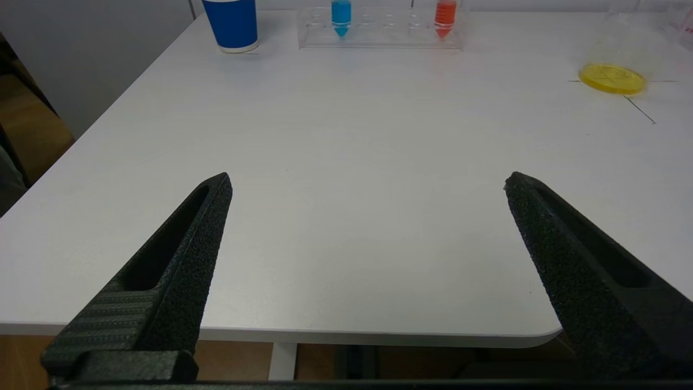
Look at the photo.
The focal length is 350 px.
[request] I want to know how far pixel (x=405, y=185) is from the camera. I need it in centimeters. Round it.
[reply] 30 centimetres.
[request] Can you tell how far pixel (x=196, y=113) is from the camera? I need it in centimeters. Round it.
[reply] 39 centimetres.
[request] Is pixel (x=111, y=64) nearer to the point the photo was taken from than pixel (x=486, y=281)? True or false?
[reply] False.
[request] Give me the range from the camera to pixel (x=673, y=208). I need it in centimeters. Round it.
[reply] 28 centimetres.
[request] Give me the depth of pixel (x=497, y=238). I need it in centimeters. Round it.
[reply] 26 centimetres.
